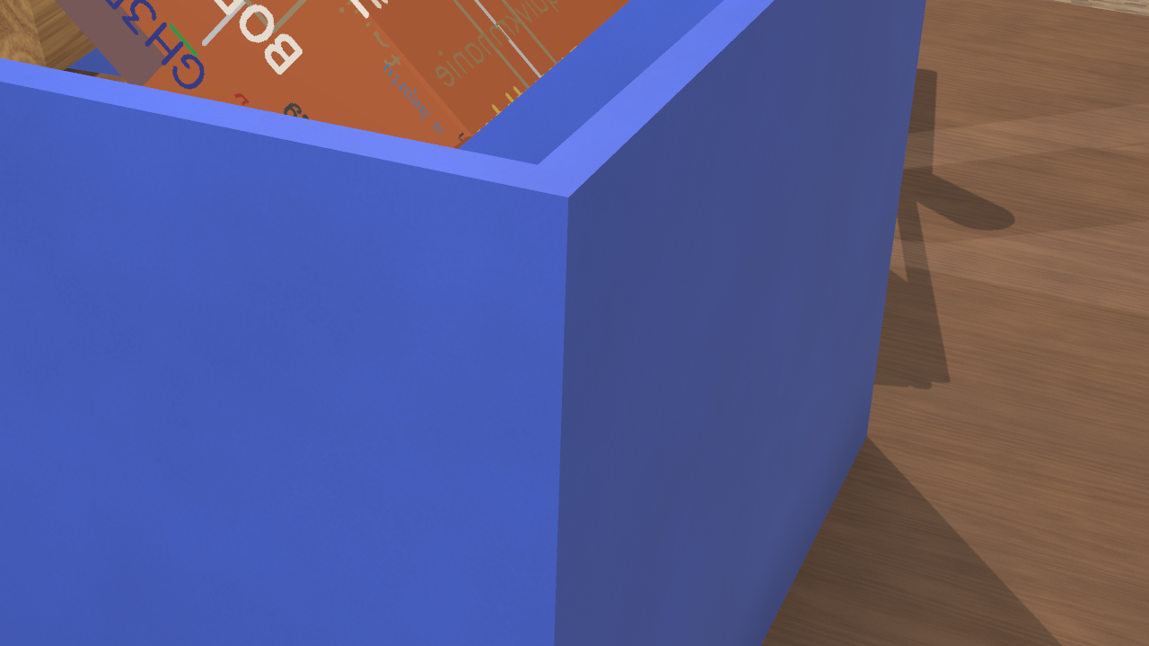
point x=760, y=78 vs point x=467, y=600 nearer camera	point x=467, y=600
point x=826, y=468 camera depth	21.9 in
point x=627, y=635 ↔ point x=467, y=600 distance	2.2 in
viewer distance to point x=627, y=635	14.4 in
range delta point x=963, y=51 minus point x=403, y=21	25.1 in
point x=259, y=603 depth	13.6 in
